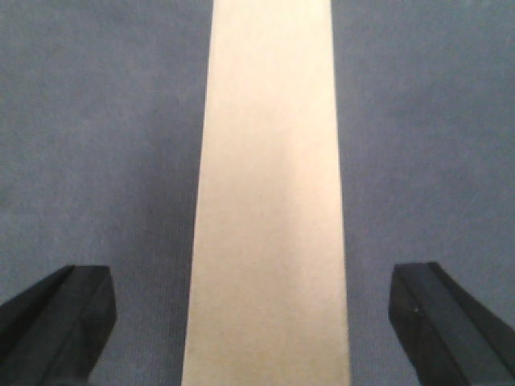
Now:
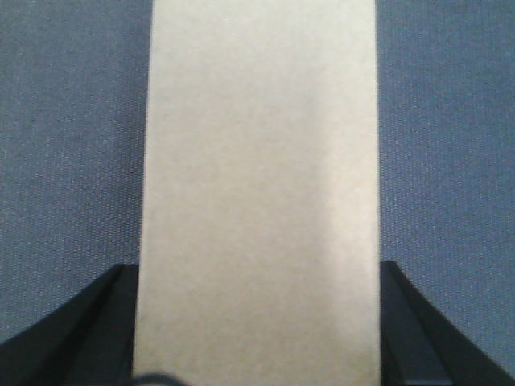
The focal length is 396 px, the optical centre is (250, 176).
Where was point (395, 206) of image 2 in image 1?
[382, 280]
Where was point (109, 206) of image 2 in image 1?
[139, 280]
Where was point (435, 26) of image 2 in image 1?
[405, 132]
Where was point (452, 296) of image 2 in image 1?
hidden
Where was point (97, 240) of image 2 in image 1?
[128, 310]
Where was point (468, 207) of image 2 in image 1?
hidden
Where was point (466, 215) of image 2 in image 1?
hidden
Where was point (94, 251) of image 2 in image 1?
[124, 320]
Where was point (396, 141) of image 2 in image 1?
[379, 225]
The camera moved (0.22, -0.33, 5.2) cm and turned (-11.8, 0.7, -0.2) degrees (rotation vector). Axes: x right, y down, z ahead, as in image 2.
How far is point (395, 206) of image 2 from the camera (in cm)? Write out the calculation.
Same point in image 1: (382, 280)
Lens distortion: small
With the camera's turn undone = (382, 280) rotated by (11.8, -0.7, 0.2) degrees = (372, 196)
Disparity in x = 372 - 395 = -23 px
Pixels from centre = 372 - 250 = 122 px
Depth = (focal length * move right - pixels from centre * move ahead) / disparity = (396 * 0.22 - 122 * 5.2) / (-23) = (87.12 - 634.4) / (-23) = -547.28 / (-23) = 23.8 cm
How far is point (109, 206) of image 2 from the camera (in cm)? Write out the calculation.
Same point in image 1: (139, 280)
Lens distortion: small
With the camera's turn undone = (139, 280) rotated by (11.8, -0.7, 0.2) degrees = (137, 196)
Disparity in x = 137 - 109 = 28 px
Pixels from centre = 137 - 250 = -113 px
Depth = (focal length * move right - pixels from centre * move ahead) / disparity = (396 * 0.22 - (-113) * 5.2) / 28 = (87.12 - (-587.6)) / 28 = 674.72 / 28 = 24.1 cm
